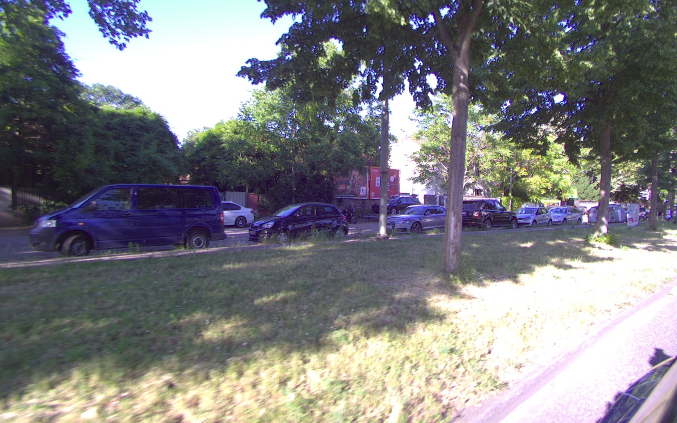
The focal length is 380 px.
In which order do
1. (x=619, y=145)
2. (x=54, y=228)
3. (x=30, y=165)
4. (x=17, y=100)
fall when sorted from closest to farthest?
(x=54, y=228), (x=619, y=145), (x=17, y=100), (x=30, y=165)

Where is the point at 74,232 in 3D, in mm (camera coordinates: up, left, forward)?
(-511, 6656, 9410)

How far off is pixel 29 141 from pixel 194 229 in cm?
1145

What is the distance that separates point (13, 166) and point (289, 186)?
15490 mm

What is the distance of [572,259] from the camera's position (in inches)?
364

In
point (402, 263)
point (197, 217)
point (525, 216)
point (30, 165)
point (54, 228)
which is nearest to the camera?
point (402, 263)

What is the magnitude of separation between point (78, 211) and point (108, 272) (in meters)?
4.40

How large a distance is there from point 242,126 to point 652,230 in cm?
2323

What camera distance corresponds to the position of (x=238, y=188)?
2559 cm

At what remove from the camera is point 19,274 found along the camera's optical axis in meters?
5.60

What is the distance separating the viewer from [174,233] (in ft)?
34.8

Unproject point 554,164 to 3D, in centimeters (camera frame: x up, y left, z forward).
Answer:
(602, -2874, 5096)

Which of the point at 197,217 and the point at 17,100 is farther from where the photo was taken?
the point at 17,100

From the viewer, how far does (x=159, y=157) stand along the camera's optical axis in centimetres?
2099

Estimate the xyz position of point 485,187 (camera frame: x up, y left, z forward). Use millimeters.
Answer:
(3334, -20718, 53797)

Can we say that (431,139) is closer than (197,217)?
No

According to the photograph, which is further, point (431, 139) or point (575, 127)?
point (431, 139)

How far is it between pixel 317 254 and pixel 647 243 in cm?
1136

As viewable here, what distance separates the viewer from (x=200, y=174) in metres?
27.4

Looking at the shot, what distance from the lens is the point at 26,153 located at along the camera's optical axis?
16.2 m

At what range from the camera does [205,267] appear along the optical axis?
21.5 feet

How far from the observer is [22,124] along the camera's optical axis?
17.7 metres

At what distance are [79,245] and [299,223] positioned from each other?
635cm
